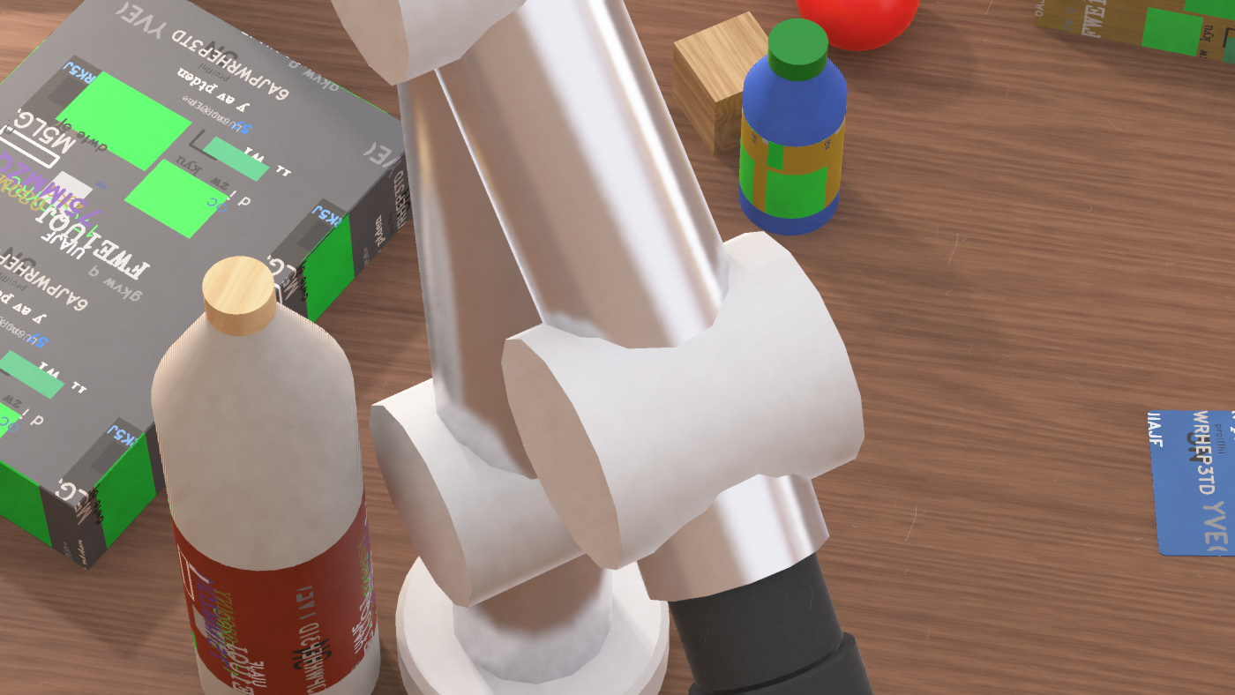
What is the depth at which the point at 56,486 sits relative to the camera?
1.856 m

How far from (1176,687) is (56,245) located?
59.6cm

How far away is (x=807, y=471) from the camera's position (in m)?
1.512

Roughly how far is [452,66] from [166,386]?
0.894 feet

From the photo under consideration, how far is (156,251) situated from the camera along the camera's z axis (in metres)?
1.936

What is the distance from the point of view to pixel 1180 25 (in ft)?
6.771

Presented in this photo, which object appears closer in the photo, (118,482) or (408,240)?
(118,482)

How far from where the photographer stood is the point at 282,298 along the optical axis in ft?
6.343

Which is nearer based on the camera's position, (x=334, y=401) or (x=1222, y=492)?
(x=334, y=401)

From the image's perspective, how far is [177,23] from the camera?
2.021 metres

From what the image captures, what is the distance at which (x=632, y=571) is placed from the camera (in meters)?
1.855

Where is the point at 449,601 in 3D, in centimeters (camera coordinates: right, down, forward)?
(-8.0, 12.2, 184.6)

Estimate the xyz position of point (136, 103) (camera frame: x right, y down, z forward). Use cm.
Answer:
(-24.8, -12.6, 199.0)

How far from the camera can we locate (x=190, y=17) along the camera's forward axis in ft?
6.637

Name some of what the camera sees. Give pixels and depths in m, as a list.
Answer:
- block [717, 78]: 2.015 m

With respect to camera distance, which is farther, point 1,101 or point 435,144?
point 1,101

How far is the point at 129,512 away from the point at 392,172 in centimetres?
22.3

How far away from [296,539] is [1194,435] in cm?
49.6
